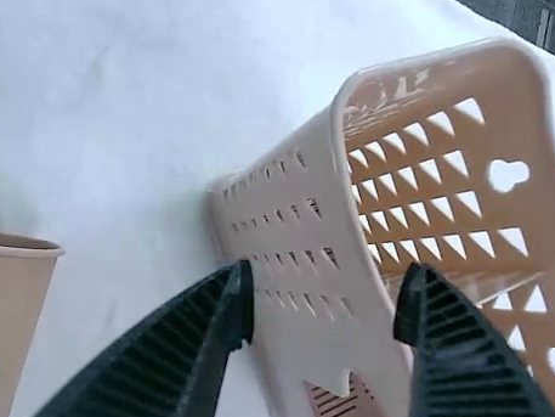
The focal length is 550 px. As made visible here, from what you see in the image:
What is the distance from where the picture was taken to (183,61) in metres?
0.296

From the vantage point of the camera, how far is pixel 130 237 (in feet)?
0.893

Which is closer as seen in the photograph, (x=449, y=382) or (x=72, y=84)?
(x=449, y=382)

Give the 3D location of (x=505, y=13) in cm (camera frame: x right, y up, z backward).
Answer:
(58.1, 49.4, -138.7)

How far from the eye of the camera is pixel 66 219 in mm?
264

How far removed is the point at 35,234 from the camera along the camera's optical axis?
0.849 feet

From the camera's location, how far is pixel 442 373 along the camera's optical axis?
94mm

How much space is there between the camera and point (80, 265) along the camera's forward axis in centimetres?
26.3

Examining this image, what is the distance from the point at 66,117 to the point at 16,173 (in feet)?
0.117

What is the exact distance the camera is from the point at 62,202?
0.264 meters

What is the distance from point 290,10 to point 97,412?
280mm

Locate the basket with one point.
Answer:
(439,201)

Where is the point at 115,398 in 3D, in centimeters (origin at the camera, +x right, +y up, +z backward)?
(-2.6, -3.1, -9.1)

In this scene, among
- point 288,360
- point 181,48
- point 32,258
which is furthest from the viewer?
point 181,48

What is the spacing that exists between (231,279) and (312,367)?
0.108 m

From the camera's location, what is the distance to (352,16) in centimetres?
33.6

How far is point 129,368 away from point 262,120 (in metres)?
0.223

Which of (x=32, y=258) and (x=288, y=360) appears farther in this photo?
(x=288, y=360)
